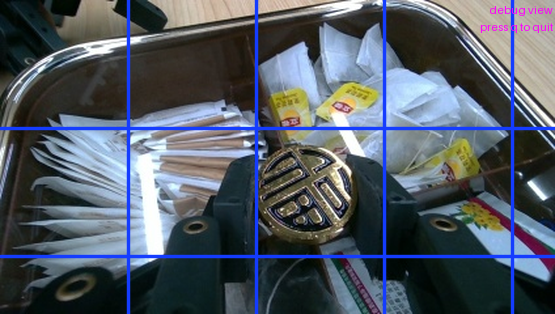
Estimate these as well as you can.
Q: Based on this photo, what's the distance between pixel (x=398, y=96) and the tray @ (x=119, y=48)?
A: 16.1 cm.
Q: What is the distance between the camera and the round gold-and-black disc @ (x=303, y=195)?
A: 9.0 cm.
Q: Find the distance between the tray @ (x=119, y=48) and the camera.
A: 16.1 cm.
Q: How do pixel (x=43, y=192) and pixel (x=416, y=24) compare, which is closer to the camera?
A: Pixel (x=43, y=192).
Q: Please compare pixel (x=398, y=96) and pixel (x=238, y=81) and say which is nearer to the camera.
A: Pixel (x=398, y=96).
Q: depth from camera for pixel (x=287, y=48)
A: 19.3 cm.
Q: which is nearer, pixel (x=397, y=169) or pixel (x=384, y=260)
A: Pixel (x=384, y=260).
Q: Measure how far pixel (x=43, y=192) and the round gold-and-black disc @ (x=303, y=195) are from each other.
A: 12.9 cm.
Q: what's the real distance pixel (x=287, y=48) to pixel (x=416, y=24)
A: 8.8 cm.
